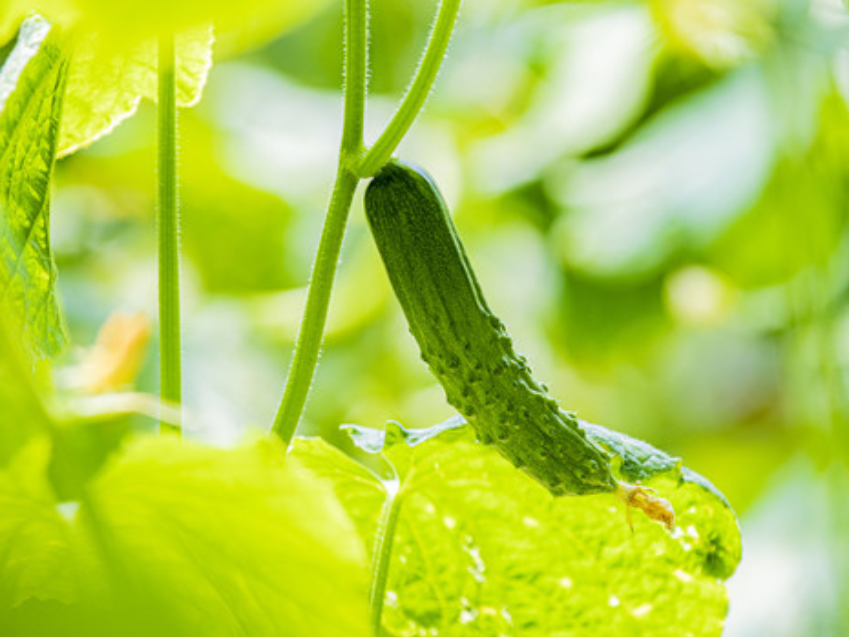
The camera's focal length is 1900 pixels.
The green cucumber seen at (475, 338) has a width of 23 millimeters.
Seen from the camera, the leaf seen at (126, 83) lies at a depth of 558 millimeters.
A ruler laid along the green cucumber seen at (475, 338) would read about 104 millimeters.
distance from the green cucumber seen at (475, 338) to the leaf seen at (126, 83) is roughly 128 millimeters
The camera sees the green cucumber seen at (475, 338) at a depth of 538 millimeters.
